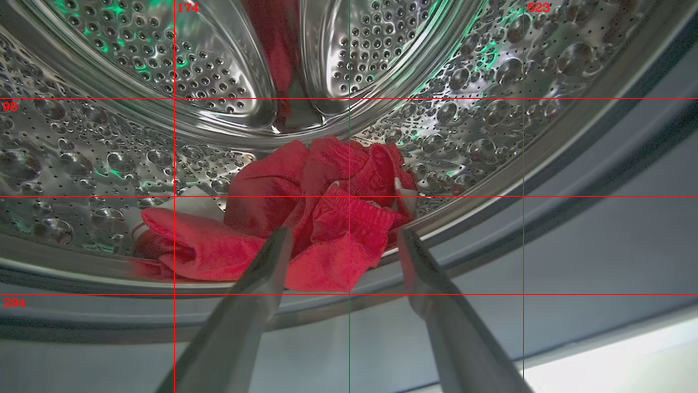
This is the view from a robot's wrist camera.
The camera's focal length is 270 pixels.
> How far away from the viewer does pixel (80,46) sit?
23.5 centimetres
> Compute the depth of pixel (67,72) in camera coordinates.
23.8 centimetres
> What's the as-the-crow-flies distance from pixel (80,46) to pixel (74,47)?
0.7 centimetres
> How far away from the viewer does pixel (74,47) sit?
23.5 centimetres
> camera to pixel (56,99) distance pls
23.6 centimetres
